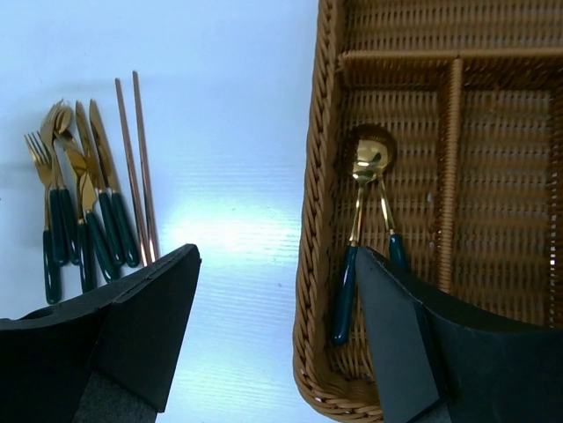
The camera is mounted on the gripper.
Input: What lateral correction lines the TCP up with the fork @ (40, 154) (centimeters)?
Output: 28.0 centimeters left.
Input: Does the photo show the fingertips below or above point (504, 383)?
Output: Above.
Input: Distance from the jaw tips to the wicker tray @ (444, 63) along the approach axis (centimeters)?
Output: 17.3 centimeters.
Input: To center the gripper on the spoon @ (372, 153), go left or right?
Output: Right.
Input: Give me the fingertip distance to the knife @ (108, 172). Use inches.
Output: 11.7 inches.
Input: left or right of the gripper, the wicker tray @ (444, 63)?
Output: Right.
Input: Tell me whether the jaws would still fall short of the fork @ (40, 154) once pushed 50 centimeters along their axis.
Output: No.
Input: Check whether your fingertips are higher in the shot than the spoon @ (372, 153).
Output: No.
